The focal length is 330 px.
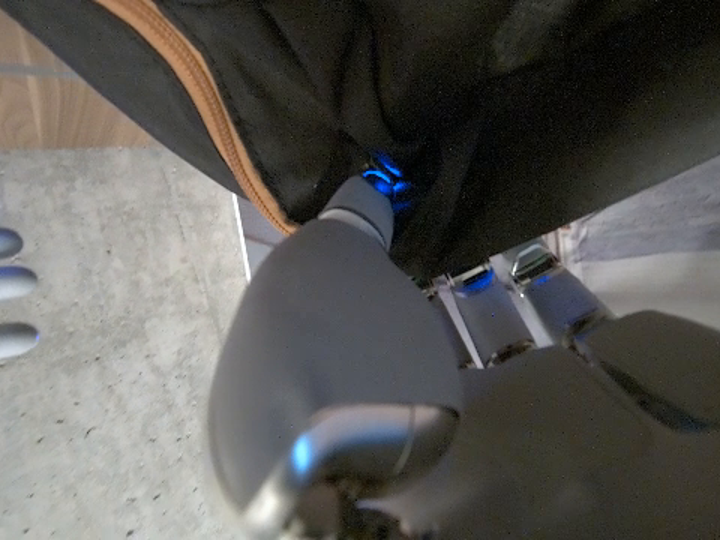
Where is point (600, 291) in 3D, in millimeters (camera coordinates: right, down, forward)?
(198, 17, 268)

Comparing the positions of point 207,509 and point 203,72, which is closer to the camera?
point 203,72

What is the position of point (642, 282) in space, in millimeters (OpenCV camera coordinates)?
(213, 9, 245)

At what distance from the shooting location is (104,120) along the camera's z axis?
499mm

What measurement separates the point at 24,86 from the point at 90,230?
0.235 m

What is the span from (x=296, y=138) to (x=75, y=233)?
1.993 feet

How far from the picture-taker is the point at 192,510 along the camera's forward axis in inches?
24.35

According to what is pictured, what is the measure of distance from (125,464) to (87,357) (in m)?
0.179

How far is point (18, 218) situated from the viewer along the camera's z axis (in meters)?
0.515

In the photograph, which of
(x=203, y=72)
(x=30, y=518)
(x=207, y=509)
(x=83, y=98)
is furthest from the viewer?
(x=207, y=509)

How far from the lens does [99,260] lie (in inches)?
22.40

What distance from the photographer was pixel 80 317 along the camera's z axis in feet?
1.788

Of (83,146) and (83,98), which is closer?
(83,98)

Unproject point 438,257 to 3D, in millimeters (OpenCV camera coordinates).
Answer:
(30, -4, 124)

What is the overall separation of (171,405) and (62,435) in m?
0.150

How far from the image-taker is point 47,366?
515mm

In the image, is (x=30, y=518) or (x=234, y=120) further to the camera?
(x=30, y=518)

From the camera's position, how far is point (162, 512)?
589 mm

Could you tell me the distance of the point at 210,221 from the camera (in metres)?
0.689

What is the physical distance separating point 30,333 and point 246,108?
0.150 metres

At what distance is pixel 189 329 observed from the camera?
2.117 ft

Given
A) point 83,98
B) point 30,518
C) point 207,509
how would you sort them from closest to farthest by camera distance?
point 83,98 → point 30,518 → point 207,509

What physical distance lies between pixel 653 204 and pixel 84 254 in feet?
2.414
